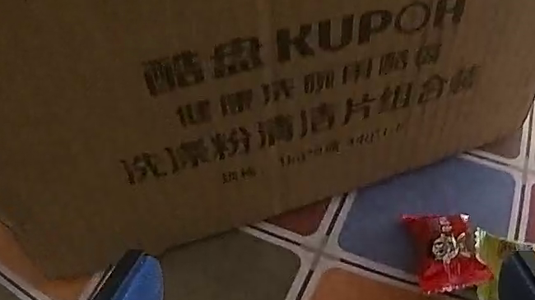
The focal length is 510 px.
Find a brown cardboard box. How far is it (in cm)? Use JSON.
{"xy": [182, 13], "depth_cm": 12.3}
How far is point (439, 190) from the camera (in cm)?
22.1
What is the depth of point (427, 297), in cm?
18.5
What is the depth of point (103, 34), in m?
0.12
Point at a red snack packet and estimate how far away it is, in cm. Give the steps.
Pixel: (448, 239)
Opposite edges: (417, 256), (476, 241)
Size in pixels = √((476 - 417)² + (256 - 241)²) = 61 px
True size ≈ 2.3 cm
Depth = focal length · true size / size in pixels = 510 · 2.3 / 61 = 19.2 cm
